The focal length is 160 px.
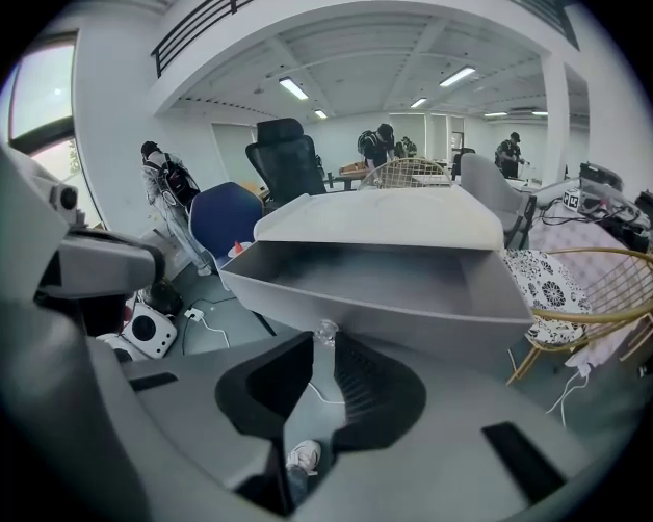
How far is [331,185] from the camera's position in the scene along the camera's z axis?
1.610m

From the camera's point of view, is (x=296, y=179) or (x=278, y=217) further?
(x=296, y=179)

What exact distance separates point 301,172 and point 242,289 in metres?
1.125

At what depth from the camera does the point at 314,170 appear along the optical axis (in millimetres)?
1075

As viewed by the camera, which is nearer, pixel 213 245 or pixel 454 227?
pixel 454 227

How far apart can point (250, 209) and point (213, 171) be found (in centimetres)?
288.2

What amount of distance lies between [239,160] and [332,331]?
181.06 inches

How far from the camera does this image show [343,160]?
17.424ft

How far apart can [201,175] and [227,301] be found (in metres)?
2.674

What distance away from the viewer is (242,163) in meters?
3.364

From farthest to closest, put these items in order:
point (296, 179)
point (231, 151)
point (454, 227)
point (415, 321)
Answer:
point (231, 151) > point (296, 179) > point (454, 227) > point (415, 321)

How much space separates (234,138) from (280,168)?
3.617 meters

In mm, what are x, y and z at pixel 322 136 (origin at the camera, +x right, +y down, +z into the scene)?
(-133, -4519, 4844)

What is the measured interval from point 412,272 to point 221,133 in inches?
174.45

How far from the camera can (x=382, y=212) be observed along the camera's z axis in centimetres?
14.3

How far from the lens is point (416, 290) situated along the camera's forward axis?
0.135 meters

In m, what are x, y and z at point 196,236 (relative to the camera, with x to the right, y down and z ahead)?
(-0.720, -0.133, 0.720)

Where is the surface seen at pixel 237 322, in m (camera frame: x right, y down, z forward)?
(-0.643, 0.450, 1.015)

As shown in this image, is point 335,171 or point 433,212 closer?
point 433,212

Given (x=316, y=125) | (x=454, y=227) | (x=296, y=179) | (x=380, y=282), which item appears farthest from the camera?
(x=316, y=125)

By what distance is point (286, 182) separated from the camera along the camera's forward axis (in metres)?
1.005

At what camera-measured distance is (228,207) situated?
834 mm

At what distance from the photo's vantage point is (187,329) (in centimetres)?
99.9
